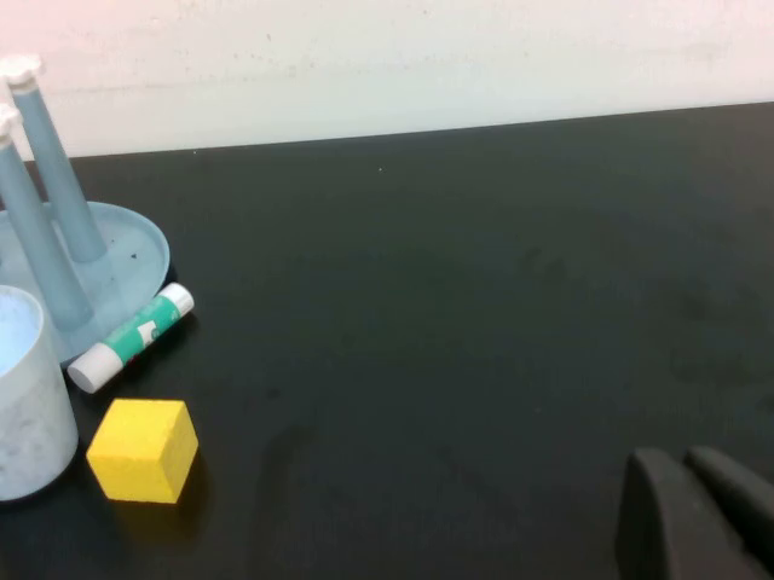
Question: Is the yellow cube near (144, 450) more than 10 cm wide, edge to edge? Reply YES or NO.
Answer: NO

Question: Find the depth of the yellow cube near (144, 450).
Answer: The yellow cube near (144, 450) sits about 29 cm away.

